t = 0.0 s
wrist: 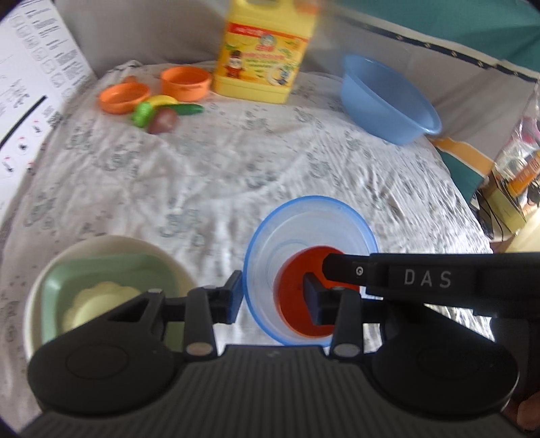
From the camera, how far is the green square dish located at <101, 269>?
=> The green square dish located at <101, 269> sits 190 mm from the camera.
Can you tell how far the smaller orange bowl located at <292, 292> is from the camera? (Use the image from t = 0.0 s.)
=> Relative to the camera, the smaller orange bowl located at <292, 292> sits at a depth of 143 mm.
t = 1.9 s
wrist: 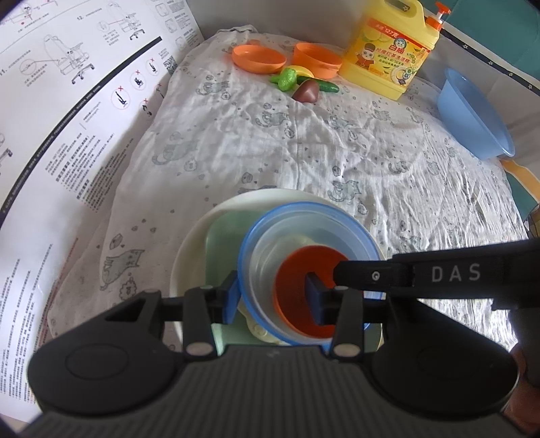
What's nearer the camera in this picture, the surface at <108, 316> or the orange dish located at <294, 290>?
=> Between the surface at <108, 316> and the orange dish located at <294, 290>, the one more in the foreground is the surface at <108, 316>.
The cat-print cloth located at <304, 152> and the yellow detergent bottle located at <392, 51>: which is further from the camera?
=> Comparing the cat-print cloth located at <304, 152> with the yellow detergent bottle located at <392, 51>, the object at greater depth is the yellow detergent bottle.
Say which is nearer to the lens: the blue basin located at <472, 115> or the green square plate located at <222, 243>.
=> Between the blue basin located at <472, 115> and the green square plate located at <222, 243>, the one closer to the camera is the green square plate.
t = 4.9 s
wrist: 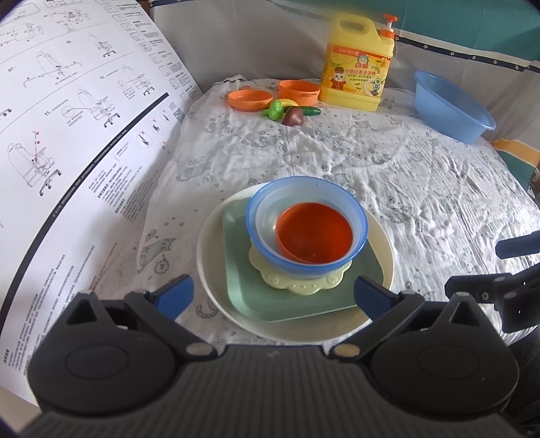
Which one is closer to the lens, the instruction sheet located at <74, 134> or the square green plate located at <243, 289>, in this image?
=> In the depth comparison of the instruction sheet located at <74, 134> and the square green plate located at <243, 289>, the closer one is the square green plate.
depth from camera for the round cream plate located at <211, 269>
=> The distance from the camera to the round cream plate located at <211, 269> is 213 mm.
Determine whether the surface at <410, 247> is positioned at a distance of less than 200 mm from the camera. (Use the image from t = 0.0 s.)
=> nope
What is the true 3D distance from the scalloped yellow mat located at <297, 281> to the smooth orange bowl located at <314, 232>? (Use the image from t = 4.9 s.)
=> The distance from the scalloped yellow mat located at <297, 281> to the smooth orange bowl located at <314, 232> is 45 mm.
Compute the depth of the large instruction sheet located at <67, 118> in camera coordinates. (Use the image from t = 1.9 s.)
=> Relative to the camera, the large instruction sheet located at <67, 118> sits at a depth of 189 mm.
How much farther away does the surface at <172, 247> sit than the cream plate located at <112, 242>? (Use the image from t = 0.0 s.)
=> Along the viewing axis, the surface at <172, 247> lies beyond the cream plate located at <112, 242> by 35 mm.
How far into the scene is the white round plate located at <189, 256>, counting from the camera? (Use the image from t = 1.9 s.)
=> The white round plate located at <189, 256> appears at a camera distance of 185 mm.
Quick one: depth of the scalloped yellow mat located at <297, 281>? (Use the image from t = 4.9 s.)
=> Relative to the camera, the scalloped yellow mat located at <297, 281> sits at a depth of 207 mm.
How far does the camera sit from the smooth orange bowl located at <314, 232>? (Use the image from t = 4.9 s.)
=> Seen from the camera, the smooth orange bowl located at <314, 232> lies at a depth of 216 mm.
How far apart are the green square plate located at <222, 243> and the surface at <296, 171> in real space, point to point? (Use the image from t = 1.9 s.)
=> The green square plate located at <222, 243> and the surface at <296, 171> are 119 mm apart.
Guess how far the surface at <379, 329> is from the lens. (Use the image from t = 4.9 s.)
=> The surface at <379, 329> appears at a camera distance of 69 mm.
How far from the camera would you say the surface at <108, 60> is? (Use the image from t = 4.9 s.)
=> The picture puts the surface at <108, 60> at a depth of 325 mm.
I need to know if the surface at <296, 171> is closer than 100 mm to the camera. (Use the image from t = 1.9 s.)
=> nope
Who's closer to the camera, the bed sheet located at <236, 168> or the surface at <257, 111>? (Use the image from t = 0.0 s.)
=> From the camera's viewpoint, the closer of the bed sheet located at <236, 168> and the surface at <257, 111> is the bed sheet located at <236, 168>.
